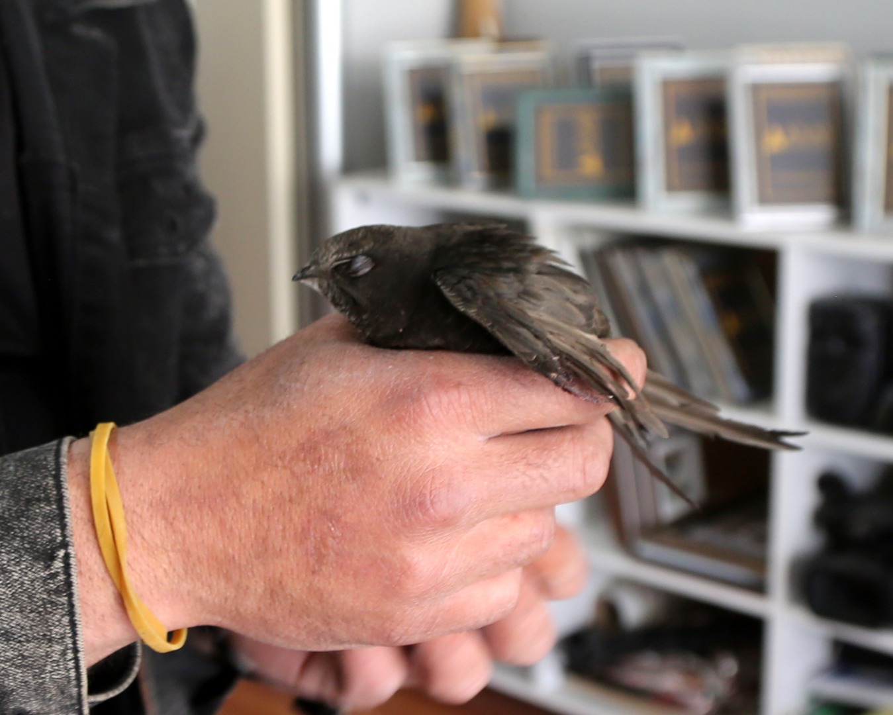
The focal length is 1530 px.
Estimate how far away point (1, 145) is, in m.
0.57
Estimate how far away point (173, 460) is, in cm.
43.8
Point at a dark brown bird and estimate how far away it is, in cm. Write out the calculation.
Pixel: (506, 320)
Edge pixels: (327, 241), (795, 448)
Size in the image = sqrt((795 - 327)^2 + (448 - 241)^2) = 512 px
Physical size ≈ 16.3 cm
Distance = focal length * physical size / size in the image = 1530 * 16.3 / 512 = 48.7 cm
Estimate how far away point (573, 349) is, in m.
0.46
